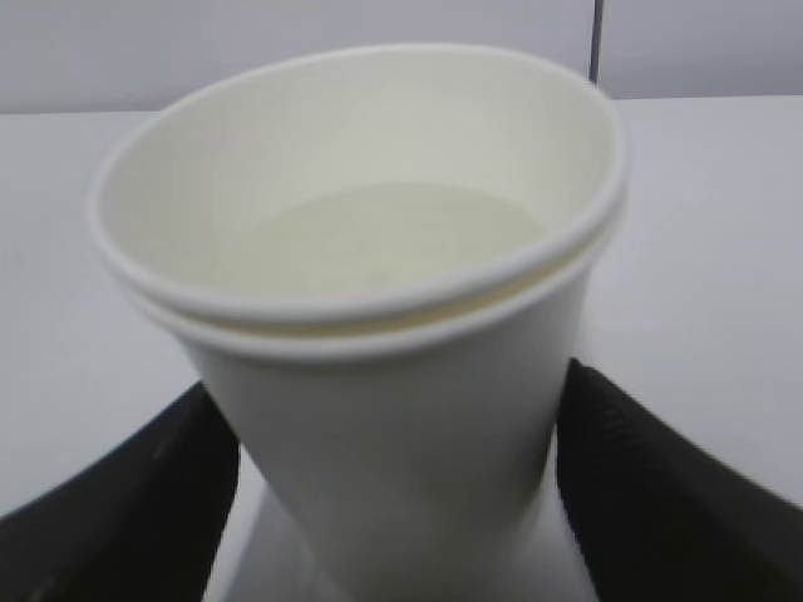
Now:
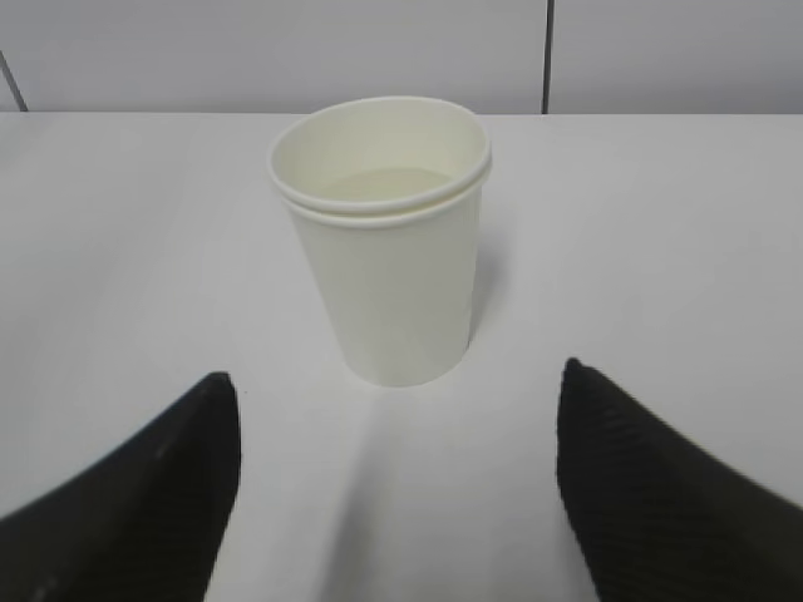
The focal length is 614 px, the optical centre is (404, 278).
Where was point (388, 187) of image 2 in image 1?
[385, 214]
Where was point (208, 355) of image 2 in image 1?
hidden
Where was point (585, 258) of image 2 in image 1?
[707, 316]
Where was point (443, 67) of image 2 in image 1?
[452, 37]
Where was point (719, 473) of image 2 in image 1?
on the gripper
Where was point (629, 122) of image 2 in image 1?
[716, 104]
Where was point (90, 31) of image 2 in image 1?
out of view
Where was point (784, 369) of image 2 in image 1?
out of view
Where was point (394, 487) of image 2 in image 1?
out of view
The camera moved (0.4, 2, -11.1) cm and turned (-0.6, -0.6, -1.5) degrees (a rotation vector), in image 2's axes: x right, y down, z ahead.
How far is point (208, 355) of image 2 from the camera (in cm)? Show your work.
Match in image 1: hidden, so can't triangulate
Depth by eye ≈ 26.2 cm
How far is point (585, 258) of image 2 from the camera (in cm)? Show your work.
Match in image 1: (707, 316)
Lens distortion: small
Without the rotation = (707, 316) rotated by (0.6, 0.6, 1.5) degrees = (714, 318)
Disparity in x = 714 - 585 = 129 px
Pixels from centre = 714 - 404 = 310 px
Depth = (focal length * move right - pixels from centre * move ahead) / disparity = (614 * 0.4 - 310 * (-11.1)) / 129 = (245.6 - (-3441)) / 129 = 3686.6 / 129 = 28.6 cm
